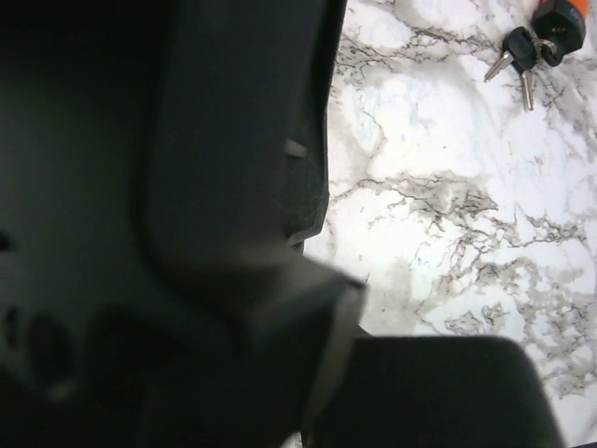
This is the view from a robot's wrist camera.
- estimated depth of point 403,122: 9 in
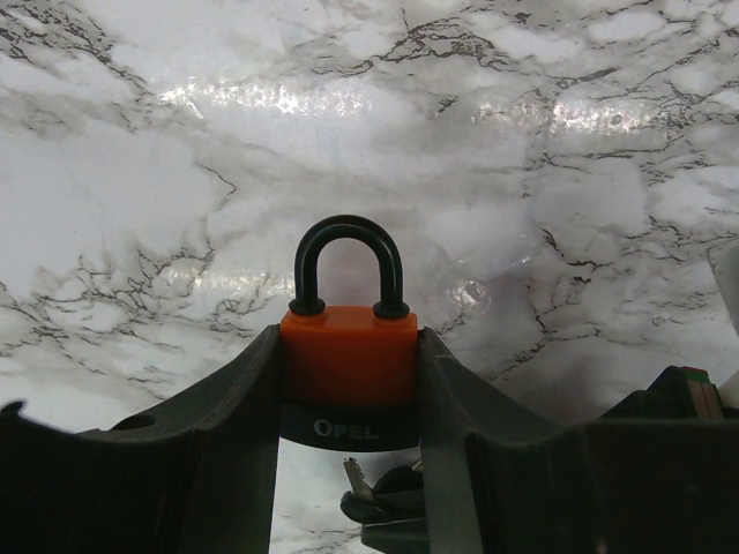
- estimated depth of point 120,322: 7 in
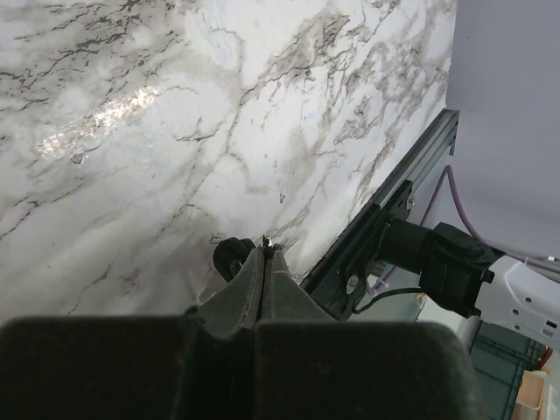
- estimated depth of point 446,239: 16 in
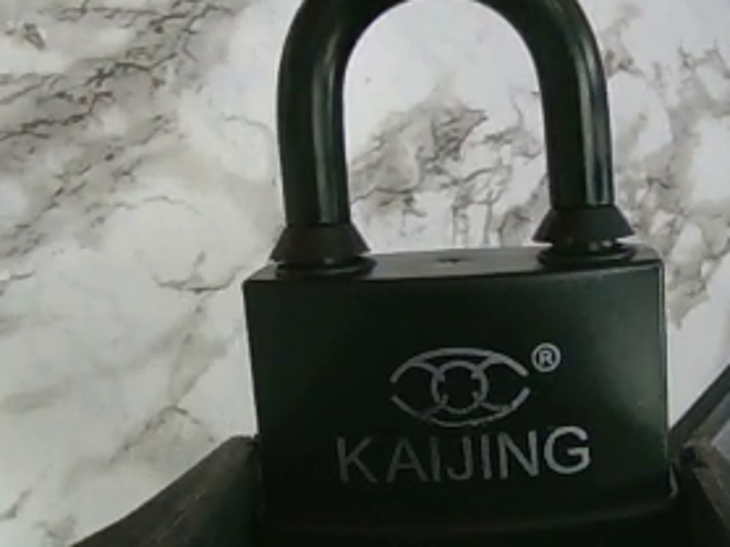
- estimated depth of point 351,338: 5 in
